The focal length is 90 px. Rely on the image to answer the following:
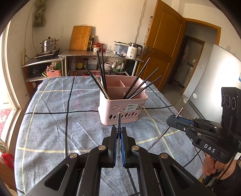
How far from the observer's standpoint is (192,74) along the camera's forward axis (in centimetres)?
203.0

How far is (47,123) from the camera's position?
248mm

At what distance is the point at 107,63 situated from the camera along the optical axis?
1530mm

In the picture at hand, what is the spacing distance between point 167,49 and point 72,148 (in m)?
1.85

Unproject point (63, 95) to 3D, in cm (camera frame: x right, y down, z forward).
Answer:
(-26.3, -4.6, 37.4)

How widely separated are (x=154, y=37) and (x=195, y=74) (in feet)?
6.08

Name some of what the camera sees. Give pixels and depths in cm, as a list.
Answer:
- desk (60, 120): 27.3 cm
- pink plastic utensil basket (120, 105): 27.7 cm

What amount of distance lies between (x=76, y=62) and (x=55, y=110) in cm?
127.8

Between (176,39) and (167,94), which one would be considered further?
(167,94)

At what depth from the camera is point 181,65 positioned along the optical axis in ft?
8.82

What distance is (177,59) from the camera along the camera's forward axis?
2.42 metres

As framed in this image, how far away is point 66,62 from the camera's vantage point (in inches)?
38.13

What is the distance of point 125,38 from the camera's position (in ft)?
4.38

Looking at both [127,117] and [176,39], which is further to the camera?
[176,39]

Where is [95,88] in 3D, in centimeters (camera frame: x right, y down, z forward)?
(-12.1, -8.6, 46.2)

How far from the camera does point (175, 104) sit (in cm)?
199.4

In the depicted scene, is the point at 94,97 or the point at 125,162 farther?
the point at 94,97

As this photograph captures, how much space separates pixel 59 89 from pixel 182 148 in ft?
2.06
